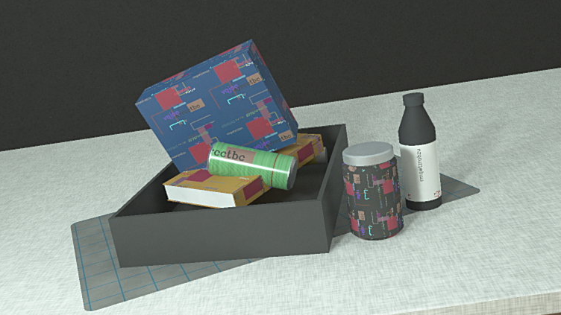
the can at 252,164 → the bottle at 419,156 length:
25.1 cm.
the can at 252,164 z-depth:
98.7 cm.
camera-to-box at 218,108 distance:
101.2 cm.
range to the bottle at 419,156:
92.1 cm.
